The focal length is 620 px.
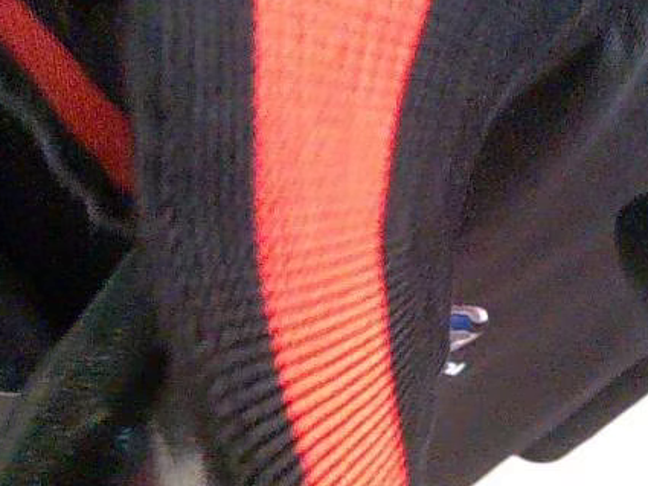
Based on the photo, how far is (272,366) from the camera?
0.193 feet

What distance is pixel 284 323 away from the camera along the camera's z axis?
0.06m

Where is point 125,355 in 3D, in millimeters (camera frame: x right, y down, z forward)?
(-19, 11, 61)

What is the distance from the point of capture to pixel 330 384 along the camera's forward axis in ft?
0.20

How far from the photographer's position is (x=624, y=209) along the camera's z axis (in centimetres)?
9.9

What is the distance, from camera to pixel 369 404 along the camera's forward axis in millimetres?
66

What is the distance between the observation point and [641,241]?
0.304 ft

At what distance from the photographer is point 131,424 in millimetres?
59

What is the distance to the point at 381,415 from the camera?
6.8cm

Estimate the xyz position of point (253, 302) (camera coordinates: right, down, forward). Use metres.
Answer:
(-0.007, 0.006, 0.058)

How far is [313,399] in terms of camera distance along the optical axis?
0.06 meters

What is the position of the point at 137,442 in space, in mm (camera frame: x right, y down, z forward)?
(-18, 19, 59)
